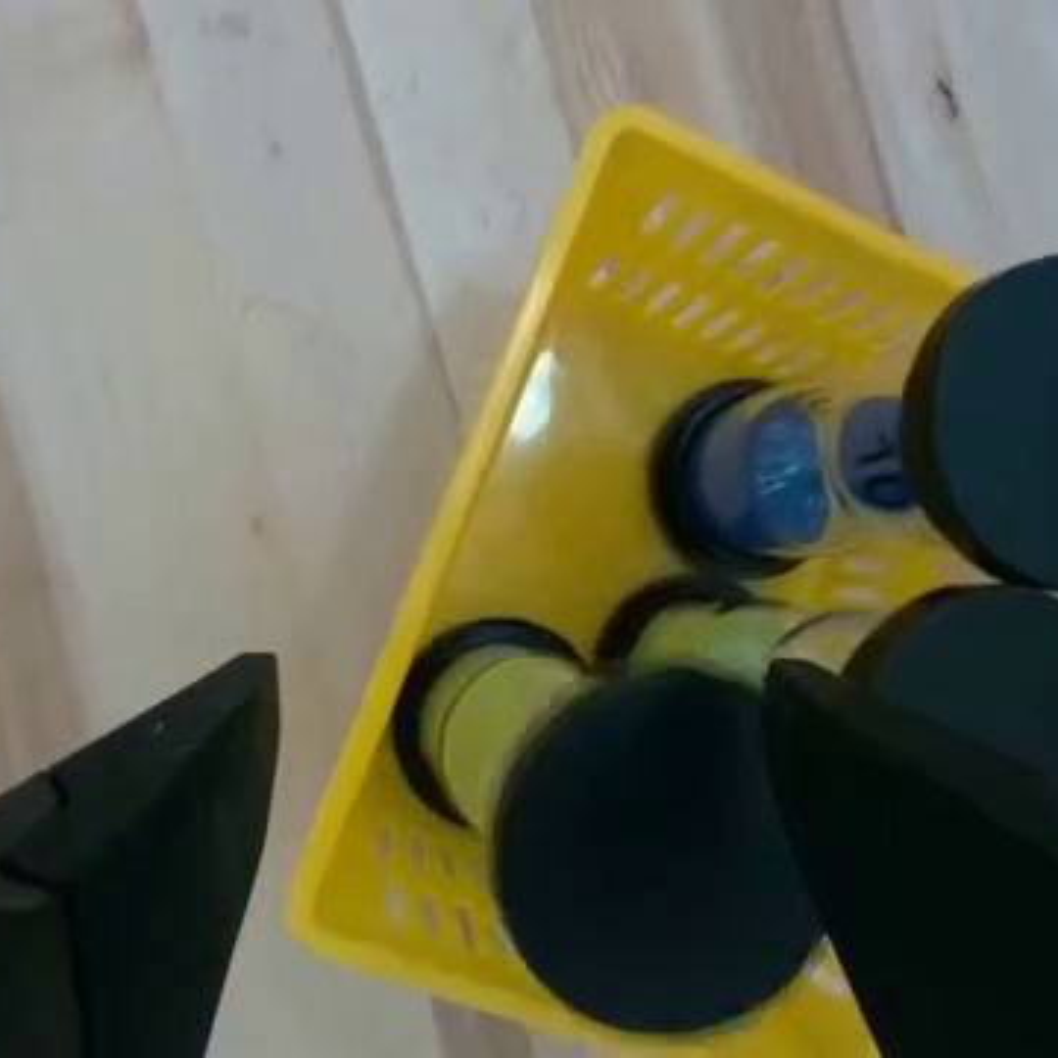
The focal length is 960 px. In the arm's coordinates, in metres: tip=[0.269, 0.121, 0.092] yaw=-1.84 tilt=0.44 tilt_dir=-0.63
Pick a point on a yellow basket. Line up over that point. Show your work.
Yellow basket: pixel (580, 383)
Spot straight below the gripper: (407, 642)
Offset right in the picture ≈ 0.040 m
Offset up in the picture ≈ 0.059 m
Picture right, in the arm's axes = (cos(yaw), sin(yaw)) = (cos(-1.84), sin(-1.84)) = (-0.266, -0.964)
Picture up, in the arm's axes = (-sin(yaw), cos(yaw)) = (0.964, -0.266)
Move = offset right × picture right + offset up × picture up = 0.040 × (-0.266, -0.964) + 0.059 × (0.964, -0.266) = (0.046, -0.054) m
Goal = tip + move = (0.269, 0.121) + (0.046, -0.054) = (0.315, 0.067) m
Distance to move = √(0.046² + (-0.054)²) = 0.071 m
Lined up before the move (within 0.02 m)? 0.071 ≥ 0.02, so no
